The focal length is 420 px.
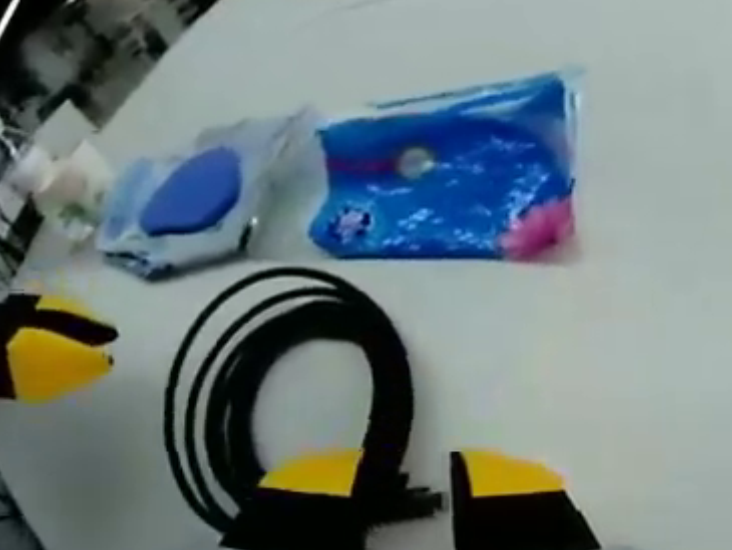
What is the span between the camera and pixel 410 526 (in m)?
0.126

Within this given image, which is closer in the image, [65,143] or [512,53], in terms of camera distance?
[512,53]

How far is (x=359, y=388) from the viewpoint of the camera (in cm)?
16.3

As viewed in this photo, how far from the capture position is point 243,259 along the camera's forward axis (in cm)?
23.6

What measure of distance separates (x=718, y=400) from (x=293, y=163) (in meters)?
0.258

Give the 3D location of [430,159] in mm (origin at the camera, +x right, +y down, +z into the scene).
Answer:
(31, -56, 198)

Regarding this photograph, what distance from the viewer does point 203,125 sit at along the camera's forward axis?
0.380 metres

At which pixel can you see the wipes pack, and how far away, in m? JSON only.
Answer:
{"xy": [187, 197], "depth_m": 0.288}

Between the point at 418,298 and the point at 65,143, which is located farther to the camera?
the point at 65,143

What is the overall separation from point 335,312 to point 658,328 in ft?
0.413

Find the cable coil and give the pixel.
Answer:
(277, 378)

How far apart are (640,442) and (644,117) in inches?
5.94

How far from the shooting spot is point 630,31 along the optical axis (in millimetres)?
197

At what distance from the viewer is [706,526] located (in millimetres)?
80

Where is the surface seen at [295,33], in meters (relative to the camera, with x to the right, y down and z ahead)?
(-0.084, -0.269, 0.417)

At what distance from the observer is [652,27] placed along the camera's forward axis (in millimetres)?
190

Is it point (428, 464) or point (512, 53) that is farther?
point (512, 53)

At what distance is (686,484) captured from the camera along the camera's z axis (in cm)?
9.1

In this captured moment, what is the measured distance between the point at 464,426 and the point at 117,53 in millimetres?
5065

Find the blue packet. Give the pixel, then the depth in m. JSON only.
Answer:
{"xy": [448, 167], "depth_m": 0.193}
